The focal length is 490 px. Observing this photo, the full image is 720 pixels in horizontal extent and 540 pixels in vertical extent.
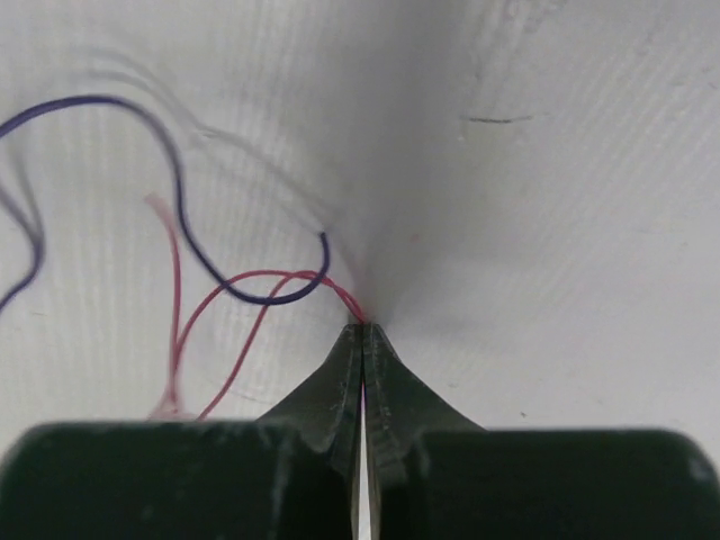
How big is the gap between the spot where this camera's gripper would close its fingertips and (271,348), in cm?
2.9

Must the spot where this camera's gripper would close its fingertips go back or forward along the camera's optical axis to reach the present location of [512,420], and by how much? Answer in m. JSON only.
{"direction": "forward", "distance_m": 0.024}

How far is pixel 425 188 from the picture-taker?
117 mm

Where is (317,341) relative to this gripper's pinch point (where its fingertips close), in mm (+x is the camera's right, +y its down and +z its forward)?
(-13, 4, 2)

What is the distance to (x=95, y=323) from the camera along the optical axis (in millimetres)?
150

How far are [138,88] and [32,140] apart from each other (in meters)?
0.031

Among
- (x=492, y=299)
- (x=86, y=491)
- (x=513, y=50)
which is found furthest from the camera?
(x=492, y=299)

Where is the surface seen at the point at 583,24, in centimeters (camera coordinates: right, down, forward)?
(4.3, -4.7, 9.2)

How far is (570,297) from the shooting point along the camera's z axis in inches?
5.40

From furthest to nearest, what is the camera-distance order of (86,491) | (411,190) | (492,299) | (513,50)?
1. (492,299)
2. (411,190)
3. (513,50)
4. (86,491)

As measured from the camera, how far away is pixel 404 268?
0.132 metres

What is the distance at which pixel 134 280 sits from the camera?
5.45 inches

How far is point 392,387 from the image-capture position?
9.1 centimetres

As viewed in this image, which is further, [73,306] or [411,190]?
[73,306]

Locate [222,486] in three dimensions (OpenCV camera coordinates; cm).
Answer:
(-0.9, 1.3, 2.9)

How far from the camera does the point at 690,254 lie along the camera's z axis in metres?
0.126

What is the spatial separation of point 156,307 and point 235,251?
35 mm

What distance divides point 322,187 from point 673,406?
0.146 m

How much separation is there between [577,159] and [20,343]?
0.573 feet

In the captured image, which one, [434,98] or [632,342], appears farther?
[632,342]

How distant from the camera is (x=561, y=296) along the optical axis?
137mm

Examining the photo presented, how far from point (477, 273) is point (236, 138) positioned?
72 millimetres

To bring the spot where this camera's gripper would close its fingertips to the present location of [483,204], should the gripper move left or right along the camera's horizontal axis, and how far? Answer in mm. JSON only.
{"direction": "right", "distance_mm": 31}

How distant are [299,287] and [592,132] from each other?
0.084 meters

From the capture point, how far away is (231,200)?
0.121 m

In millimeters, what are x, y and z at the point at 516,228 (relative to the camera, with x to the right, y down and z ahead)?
(40, -11, 123)

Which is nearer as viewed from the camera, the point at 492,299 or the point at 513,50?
the point at 513,50
